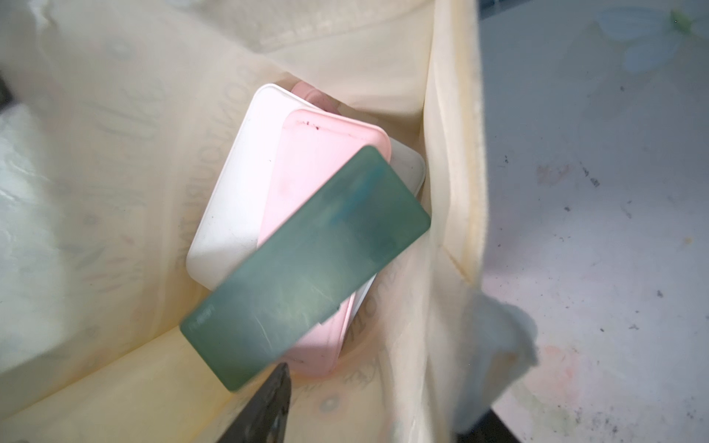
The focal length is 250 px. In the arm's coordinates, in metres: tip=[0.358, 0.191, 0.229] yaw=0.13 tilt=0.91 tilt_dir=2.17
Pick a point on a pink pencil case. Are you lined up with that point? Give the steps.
Pink pencil case: pixel (323, 139)
Spot straight below the gripper: (457, 335)
Gap right in the picture ≈ -0.038 m
Gap up in the picture ≈ 0.124 m
Picture right, in the arm's axes = (cos(yaw), sin(yaw)) = (cos(0.13), sin(0.13)) = (0.992, 0.130)
Picture up, in the arm's axes = (-sin(yaw), cos(yaw)) = (-0.130, 0.992)
Move = gap right × picture right + gap up × picture up = -0.038 × (0.992, 0.130) + 0.124 × (-0.130, 0.992) = (-0.054, 0.118) m
New position = tip + move = (0.358, 0.191) + (-0.054, 0.118) = (0.304, 0.309) m
Distance to move = √((-0.054)² + 0.118²) = 0.130 m
Lined up (within 0.02 m)? 0.130 ≥ 0.02, so no
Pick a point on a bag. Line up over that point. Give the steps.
Bag: pixel (134, 80)
Spot straight below the gripper: (457, 335)
Gap right in the picture ≈ -0.133 m
Gap up in the picture ≈ 0.152 m
Picture right, in the arm's axes = (cos(yaw), sin(yaw)) = (cos(0.13), sin(0.13)) = (0.992, 0.130)
Picture up, in the arm's axes = (-sin(yaw), cos(yaw)) = (-0.130, 0.992)
Move = gap right × picture right + gap up × picture up = -0.133 × (0.992, 0.130) + 0.152 × (-0.130, 0.992) = (-0.152, 0.133) m
New position = tip + move = (0.358, 0.191) + (-0.152, 0.133) = (0.206, 0.324) m
Distance to move = √((-0.152)² + 0.133²) = 0.202 m
Lined up before moving (within 0.02 m)? 0.202 ≥ 0.02, so no
